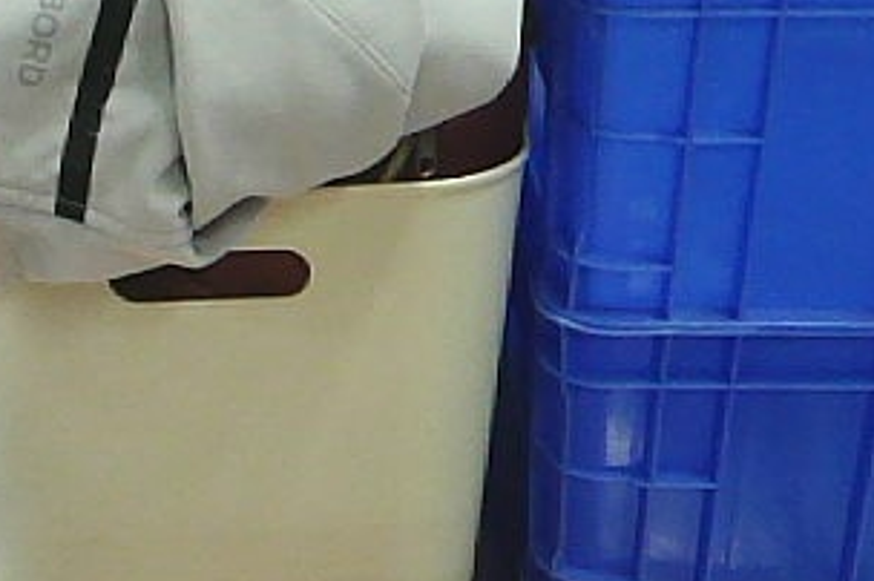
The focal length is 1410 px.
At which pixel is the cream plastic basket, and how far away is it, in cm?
(334, 444), 58.6 cm
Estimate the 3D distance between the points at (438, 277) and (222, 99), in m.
0.16
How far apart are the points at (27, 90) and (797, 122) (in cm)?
29.4
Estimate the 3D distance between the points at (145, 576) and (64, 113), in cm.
25.3
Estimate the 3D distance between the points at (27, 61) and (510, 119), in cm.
22.3
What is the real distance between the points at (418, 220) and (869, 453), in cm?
23.0
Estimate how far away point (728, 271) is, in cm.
56.8
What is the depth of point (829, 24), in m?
0.53
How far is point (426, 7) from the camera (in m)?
0.46
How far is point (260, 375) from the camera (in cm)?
56.9
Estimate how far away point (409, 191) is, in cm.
54.1
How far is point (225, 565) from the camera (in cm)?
61.0
